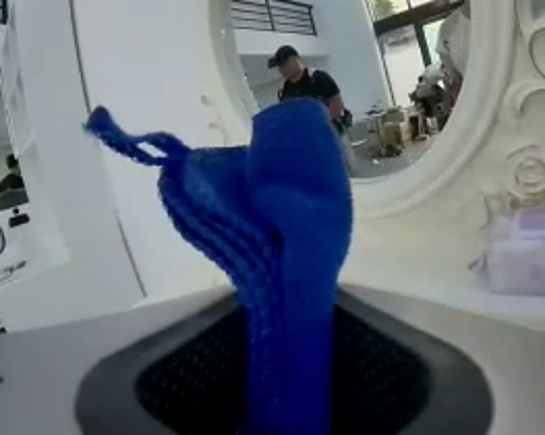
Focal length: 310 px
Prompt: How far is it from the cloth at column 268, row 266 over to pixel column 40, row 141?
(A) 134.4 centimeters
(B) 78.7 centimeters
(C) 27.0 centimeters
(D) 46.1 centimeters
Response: A

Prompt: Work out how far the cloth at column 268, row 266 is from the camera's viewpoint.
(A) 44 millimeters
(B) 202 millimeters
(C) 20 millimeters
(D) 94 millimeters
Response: D

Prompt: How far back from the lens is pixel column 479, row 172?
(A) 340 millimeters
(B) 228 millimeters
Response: A

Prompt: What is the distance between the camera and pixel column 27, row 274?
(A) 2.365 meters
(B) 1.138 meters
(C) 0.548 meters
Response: B

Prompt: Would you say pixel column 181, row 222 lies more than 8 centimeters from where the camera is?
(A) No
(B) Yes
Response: B

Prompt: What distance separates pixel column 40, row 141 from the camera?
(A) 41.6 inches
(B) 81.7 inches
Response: A

